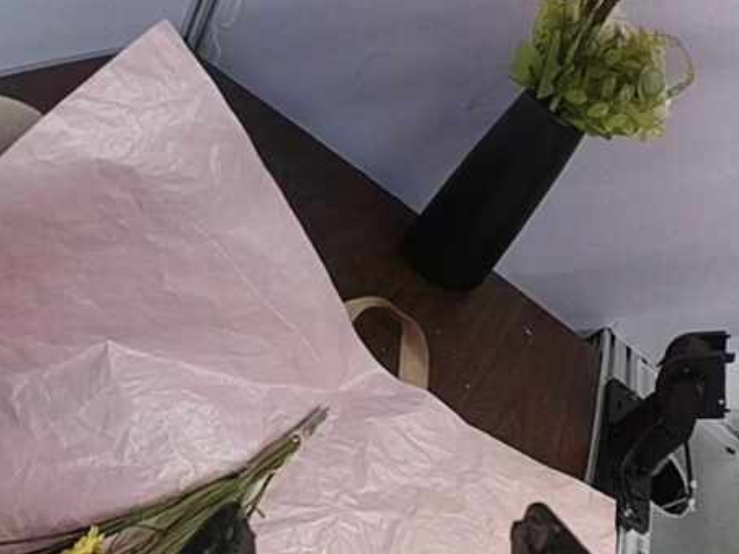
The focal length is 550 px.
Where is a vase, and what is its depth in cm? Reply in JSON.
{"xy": [486, 201], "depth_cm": 52.6}
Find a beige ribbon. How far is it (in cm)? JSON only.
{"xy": [414, 361], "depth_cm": 46.2}
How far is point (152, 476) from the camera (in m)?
0.28
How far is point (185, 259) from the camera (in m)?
0.28
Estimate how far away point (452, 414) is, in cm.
42.8
